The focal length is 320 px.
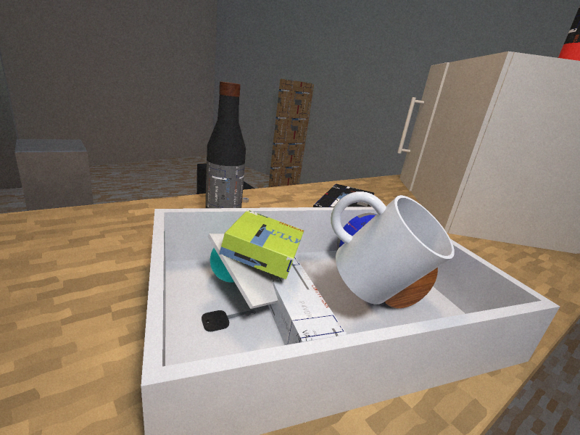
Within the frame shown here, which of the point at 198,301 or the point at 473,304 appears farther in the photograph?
the point at 473,304

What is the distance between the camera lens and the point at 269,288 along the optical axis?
342mm

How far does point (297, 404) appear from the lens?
238 mm

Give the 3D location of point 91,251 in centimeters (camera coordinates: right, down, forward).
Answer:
(-26.9, 4.6, 42.9)

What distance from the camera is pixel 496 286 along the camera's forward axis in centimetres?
36.6

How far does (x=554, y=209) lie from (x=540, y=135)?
156 mm

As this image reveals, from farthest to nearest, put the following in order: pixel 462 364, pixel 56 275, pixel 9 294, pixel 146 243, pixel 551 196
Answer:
pixel 551 196
pixel 146 243
pixel 56 275
pixel 9 294
pixel 462 364

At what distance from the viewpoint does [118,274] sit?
0.391m

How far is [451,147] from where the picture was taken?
2.258 feet

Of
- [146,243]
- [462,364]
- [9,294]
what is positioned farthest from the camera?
[146,243]

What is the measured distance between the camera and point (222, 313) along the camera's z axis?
1.126 feet

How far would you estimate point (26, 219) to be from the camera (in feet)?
1.588

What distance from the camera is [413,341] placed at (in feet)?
0.836

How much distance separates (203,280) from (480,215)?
55.2 centimetres

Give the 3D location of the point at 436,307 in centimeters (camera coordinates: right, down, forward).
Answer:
(18.9, 11.6, 41.0)

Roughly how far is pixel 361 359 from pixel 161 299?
0.532ft

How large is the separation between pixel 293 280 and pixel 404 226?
0.471ft

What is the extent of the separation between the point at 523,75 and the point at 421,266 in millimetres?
475

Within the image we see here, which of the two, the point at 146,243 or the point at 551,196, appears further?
the point at 551,196

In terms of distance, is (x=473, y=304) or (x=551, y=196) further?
(x=551, y=196)

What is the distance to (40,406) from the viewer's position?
236 millimetres

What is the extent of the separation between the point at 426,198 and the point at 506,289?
0.456 metres

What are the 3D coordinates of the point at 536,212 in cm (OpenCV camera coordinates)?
(48.5, -0.9, 62.2)
